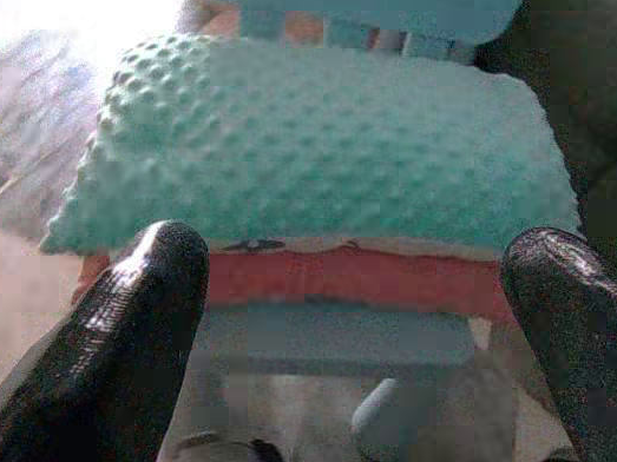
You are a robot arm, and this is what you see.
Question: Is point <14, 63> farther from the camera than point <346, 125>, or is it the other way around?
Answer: Point <14, 63>

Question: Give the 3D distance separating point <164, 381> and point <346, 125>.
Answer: 32.6 centimeters

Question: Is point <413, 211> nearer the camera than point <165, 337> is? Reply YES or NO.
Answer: NO

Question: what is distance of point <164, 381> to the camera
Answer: 8.1 centimeters

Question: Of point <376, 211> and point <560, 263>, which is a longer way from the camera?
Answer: Point <376, 211>

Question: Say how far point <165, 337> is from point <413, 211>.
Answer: 30.0 centimeters

